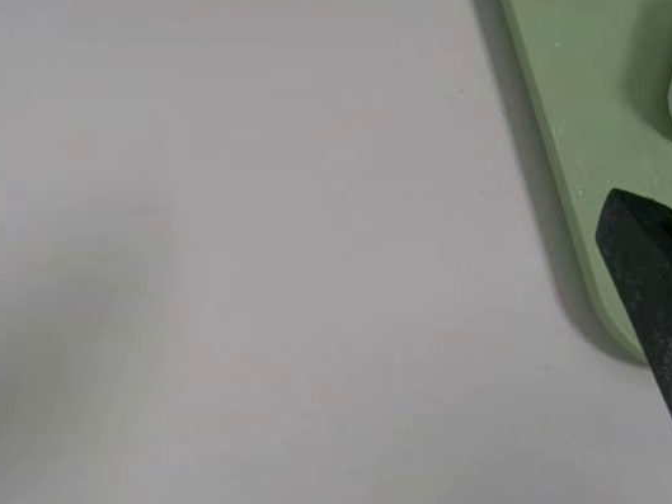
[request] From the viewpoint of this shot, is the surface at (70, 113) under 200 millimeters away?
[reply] No.
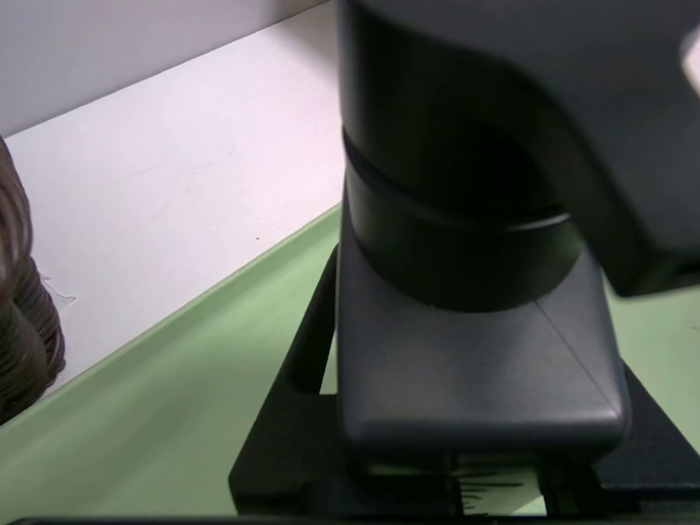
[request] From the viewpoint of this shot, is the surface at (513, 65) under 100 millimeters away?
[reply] Yes.
